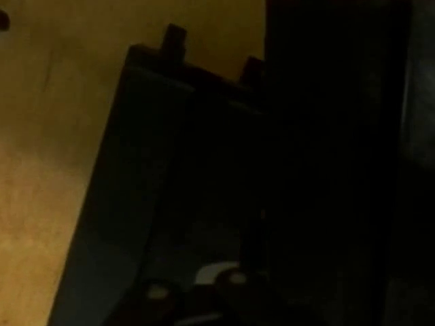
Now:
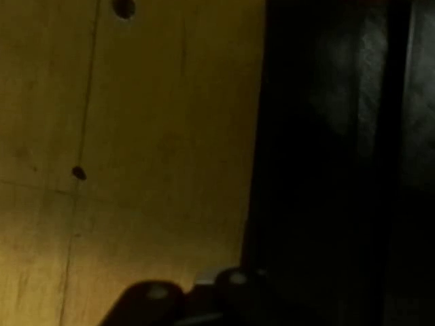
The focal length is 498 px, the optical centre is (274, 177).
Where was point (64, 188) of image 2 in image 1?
out of view
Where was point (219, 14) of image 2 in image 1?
[87, 51]
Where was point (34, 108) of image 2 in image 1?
out of view
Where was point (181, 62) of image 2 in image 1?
[44, 83]
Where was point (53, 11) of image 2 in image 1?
out of view
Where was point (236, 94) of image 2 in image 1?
[90, 123]
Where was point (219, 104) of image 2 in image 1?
[72, 128]
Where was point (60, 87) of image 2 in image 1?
out of view
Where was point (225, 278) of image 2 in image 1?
on the gripper
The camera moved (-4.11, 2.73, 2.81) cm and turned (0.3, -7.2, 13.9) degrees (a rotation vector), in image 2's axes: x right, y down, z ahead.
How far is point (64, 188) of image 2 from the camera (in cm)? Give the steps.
Same point in image 1: out of view, so can't triangulate
Depth by eye: about 21.0 cm
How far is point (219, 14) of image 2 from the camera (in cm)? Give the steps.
Same point in image 1: (87, 51)
Lens distortion: small
With the camera's turn undone = (87, 51) rotated by (-0.3, 7.2, -13.9) degrees = (132, 98)
Parallax in x = 132 - 219 = -87 px
Pixels from centre = 132 - 274 = -142 px
Depth = (focal length * move right - pixels from centre * move ahead) / parallax = (498 * (-4.11) - (-142) * 2.81) / (-87) = (-2046.78 - (-399.02)) / (-87) = -1647.76 / (-87) = 18.9 cm
